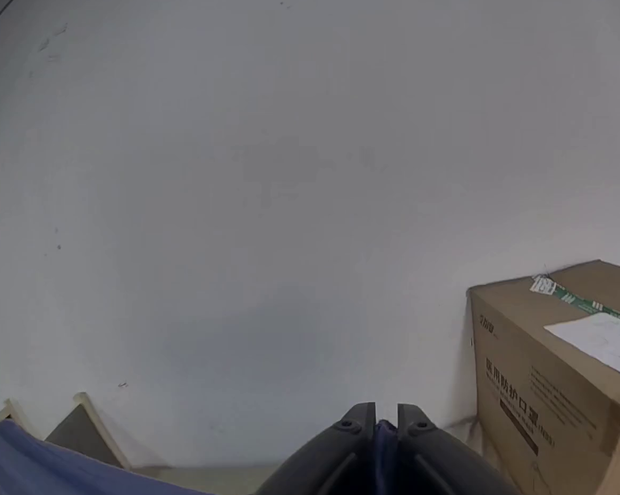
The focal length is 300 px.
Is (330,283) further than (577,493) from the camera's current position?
Yes

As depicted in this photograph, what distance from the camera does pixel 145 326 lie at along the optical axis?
95.6cm

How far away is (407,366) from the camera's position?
2.825 ft

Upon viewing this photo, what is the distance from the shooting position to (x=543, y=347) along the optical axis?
0.411 metres

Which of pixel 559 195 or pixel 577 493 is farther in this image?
pixel 559 195

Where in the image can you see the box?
(592, 392)

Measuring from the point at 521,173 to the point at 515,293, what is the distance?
1.209 ft

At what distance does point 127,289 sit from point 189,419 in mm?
531

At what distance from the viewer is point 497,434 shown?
638 mm

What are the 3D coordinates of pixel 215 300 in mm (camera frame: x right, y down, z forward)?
(-296, 154, 910)

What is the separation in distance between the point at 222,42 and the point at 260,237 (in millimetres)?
625

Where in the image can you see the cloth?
(55, 487)

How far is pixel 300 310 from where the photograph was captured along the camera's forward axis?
34.61 inches

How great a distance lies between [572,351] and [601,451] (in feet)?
0.617

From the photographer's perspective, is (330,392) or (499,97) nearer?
(499,97)

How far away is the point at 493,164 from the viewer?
2.440ft

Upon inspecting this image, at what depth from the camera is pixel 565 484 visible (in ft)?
0.969

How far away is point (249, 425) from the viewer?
964 millimetres

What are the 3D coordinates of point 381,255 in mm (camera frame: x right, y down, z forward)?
(197, 21, 827)
